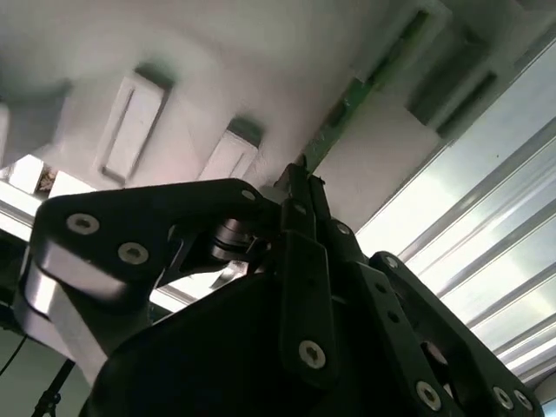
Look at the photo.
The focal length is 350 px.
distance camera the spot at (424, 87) 0.153 metres.
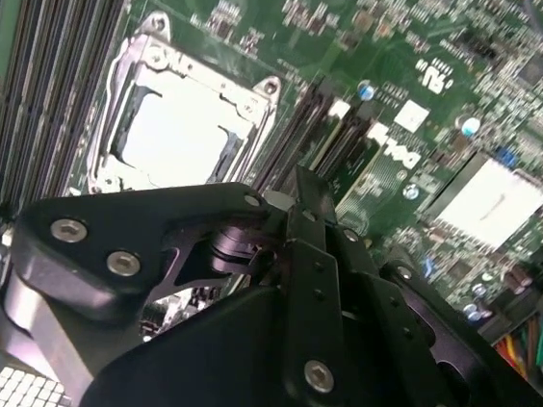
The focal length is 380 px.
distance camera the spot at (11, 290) 0.073 metres.
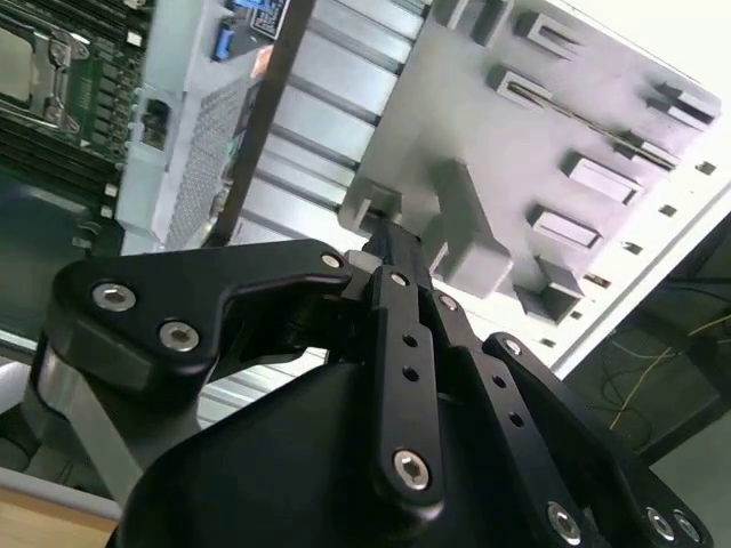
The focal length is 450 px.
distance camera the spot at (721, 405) 1.602 metres.
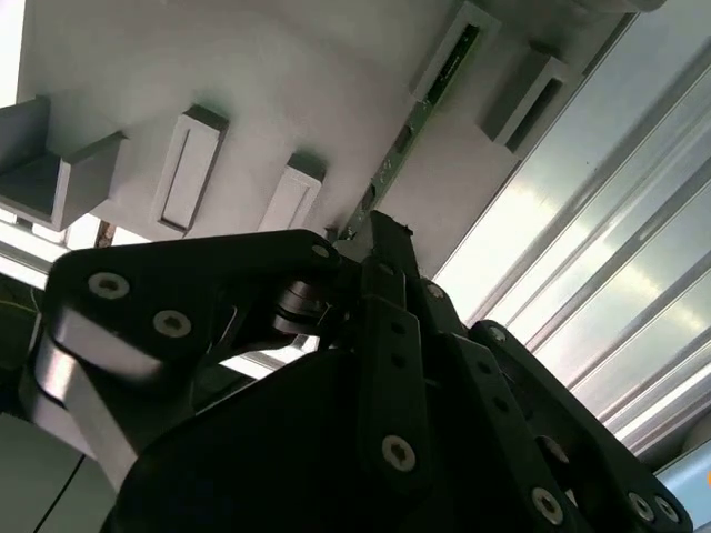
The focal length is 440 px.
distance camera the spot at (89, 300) 0.070 metres.
